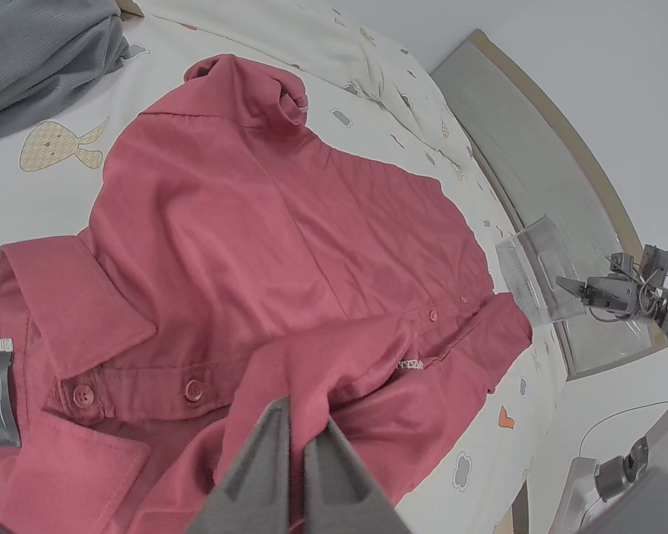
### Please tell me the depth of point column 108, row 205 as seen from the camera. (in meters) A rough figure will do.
Approx. 0.10 metres.

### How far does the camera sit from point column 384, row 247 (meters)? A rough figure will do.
Approx. 0.29 metres.

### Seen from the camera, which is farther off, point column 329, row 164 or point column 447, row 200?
Point column 447, row 200.

